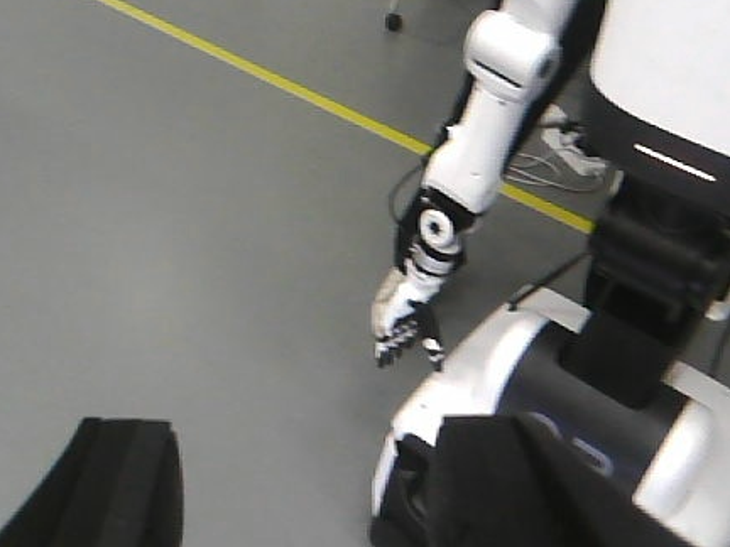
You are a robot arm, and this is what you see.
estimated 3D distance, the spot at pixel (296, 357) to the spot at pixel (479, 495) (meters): 1.56
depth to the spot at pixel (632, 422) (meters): 1.11
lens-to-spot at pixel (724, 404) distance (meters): 1.31
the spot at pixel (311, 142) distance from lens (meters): 2.29
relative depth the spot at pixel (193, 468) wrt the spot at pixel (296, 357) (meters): -0.27
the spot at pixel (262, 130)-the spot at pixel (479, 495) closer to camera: spot at pixel (479, 495)
